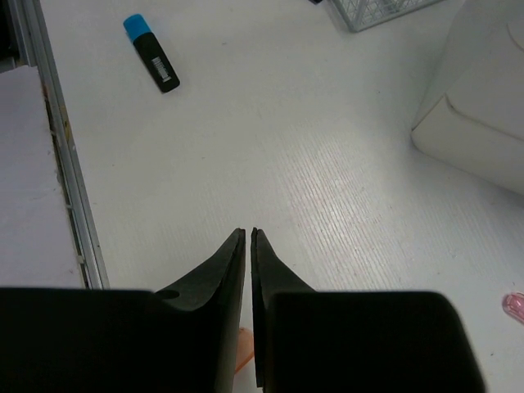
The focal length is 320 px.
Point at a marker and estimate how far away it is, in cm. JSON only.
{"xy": [150, 51], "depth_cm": 36.9}
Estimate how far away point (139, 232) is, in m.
0.339
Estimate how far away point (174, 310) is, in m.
0.041
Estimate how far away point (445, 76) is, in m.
0.279
